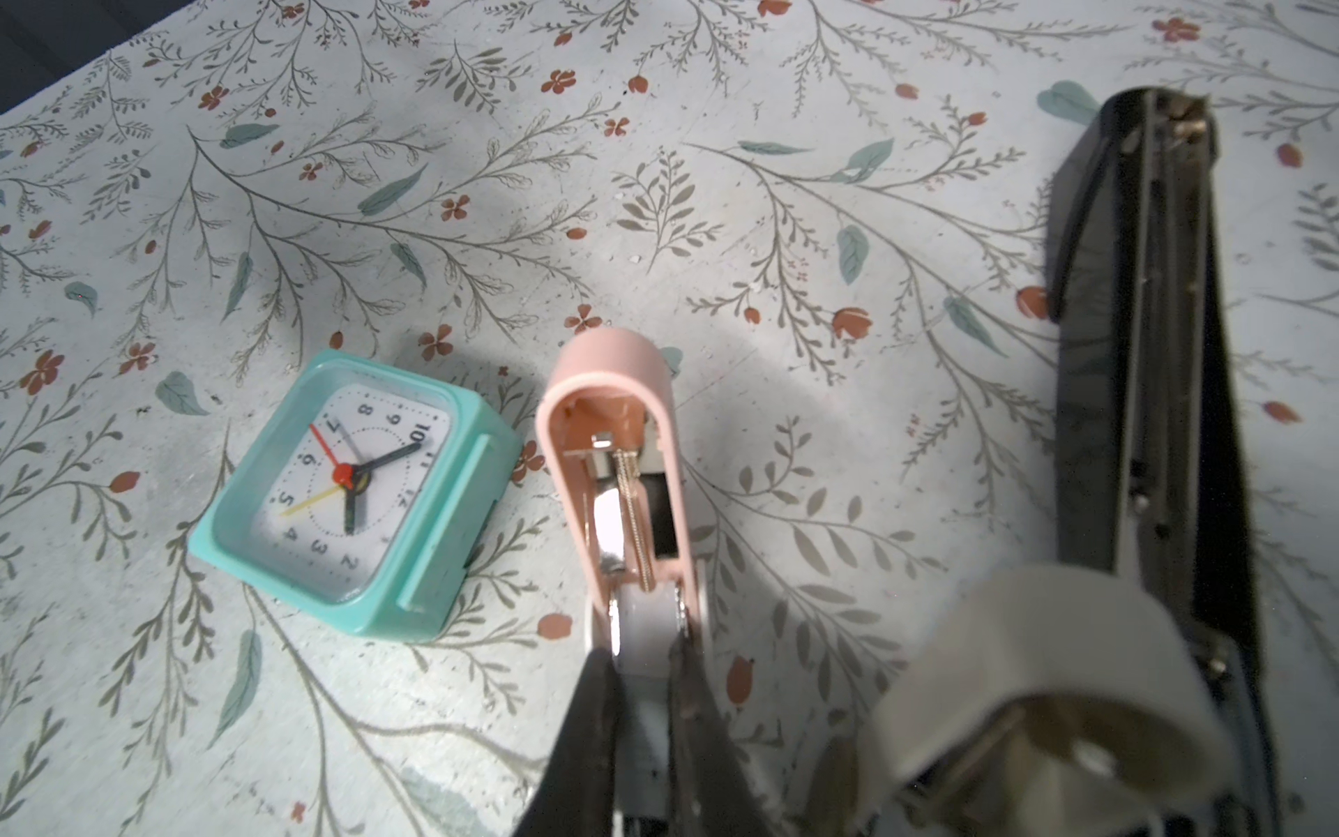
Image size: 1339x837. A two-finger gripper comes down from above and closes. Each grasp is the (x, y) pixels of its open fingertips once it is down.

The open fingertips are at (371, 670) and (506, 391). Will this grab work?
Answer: Yes

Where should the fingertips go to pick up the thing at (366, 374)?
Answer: [[293, 626], [489, 385]]

